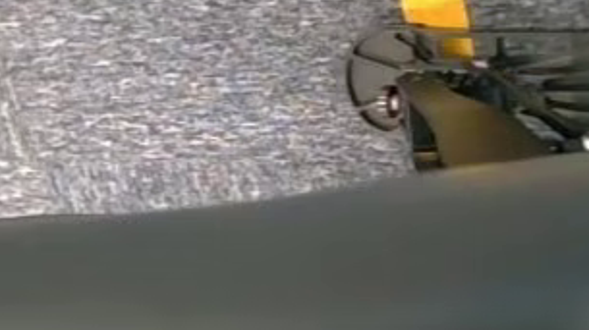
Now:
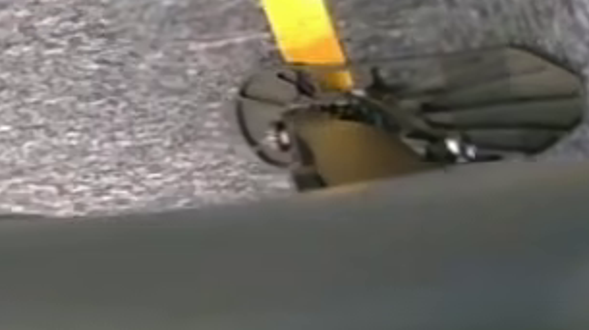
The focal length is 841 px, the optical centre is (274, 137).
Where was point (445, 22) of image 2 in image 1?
out of view
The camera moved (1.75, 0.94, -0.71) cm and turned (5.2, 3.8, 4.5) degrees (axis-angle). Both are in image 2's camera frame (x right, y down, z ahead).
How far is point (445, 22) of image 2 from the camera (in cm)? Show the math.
Match in image 1: out of view, so can't triangulate
Estimated depth ≈ 24.0 cm
